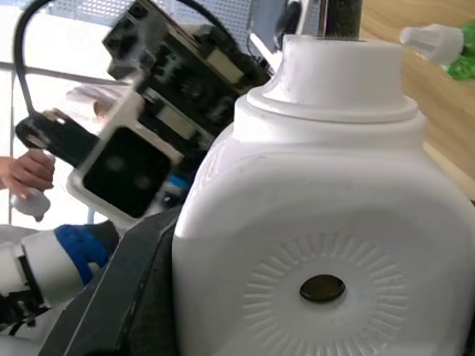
The true width of the white cap @ (438, 42) is 2.5 cm.
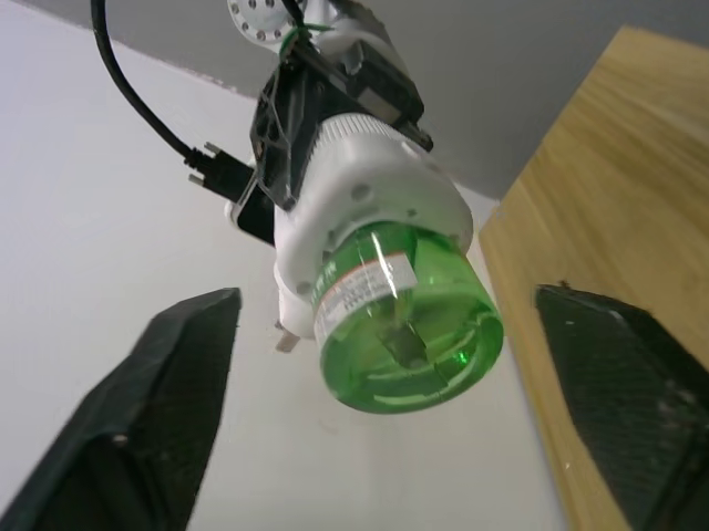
The true width of the small green bottle is 4.1 cm.
